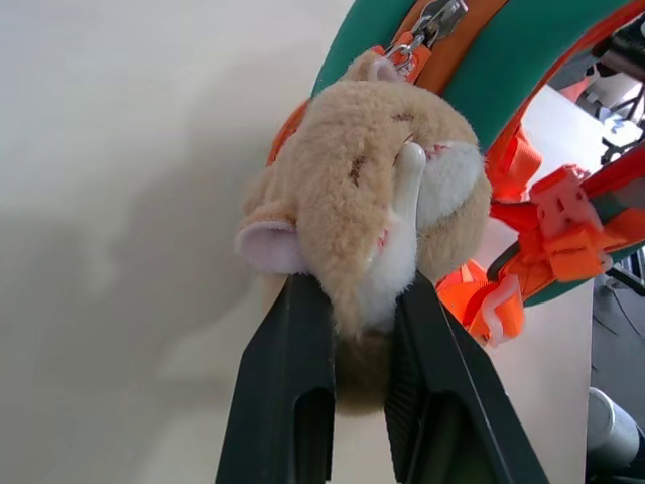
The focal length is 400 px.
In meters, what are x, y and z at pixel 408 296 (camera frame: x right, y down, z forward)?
(0.015, 0.009, 0.069)

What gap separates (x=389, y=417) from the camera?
0.240 ft

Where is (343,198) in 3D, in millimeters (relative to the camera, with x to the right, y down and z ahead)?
(4, -8, 72)

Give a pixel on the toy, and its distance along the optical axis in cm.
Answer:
(369,201), 7.2 cm

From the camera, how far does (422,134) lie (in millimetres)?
82

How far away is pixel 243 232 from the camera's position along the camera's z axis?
0.076 meters

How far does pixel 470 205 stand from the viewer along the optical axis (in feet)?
0.284

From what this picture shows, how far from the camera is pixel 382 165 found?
75 millimetres

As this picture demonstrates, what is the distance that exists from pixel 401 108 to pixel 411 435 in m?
0.061

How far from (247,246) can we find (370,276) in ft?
0.079

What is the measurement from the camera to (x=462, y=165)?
3.31 inches

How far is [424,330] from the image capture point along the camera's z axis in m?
0.065

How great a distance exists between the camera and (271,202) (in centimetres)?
7.9

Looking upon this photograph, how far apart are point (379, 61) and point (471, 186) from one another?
0.039 metres
